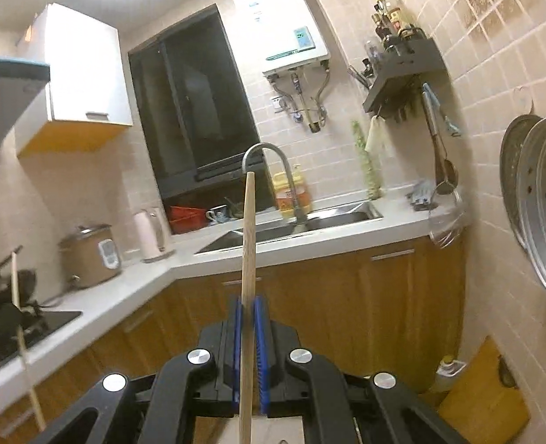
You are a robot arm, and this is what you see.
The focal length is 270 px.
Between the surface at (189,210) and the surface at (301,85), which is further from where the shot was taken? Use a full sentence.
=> Of the surface at (301,85) and the surface at (189,210), the one farther from the camera is the surface at (189,210).
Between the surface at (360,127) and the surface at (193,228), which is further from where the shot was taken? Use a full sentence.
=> Of the surface at (193,228) and the surface at (360,127), the one farther from the camera is the surface at (193,228).
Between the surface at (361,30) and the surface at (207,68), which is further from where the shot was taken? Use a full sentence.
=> Of the surface at (207,68) and the surface at (361,30), the one farther from the camera is the surface at (207,68).
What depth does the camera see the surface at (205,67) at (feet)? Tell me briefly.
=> The depth of the surface at (205,67) is 4.6 feet.
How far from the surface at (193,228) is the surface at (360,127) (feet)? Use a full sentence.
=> The segment joining the surface at (360,127) and the surface at (193,228) has a length of 3.5 feet.
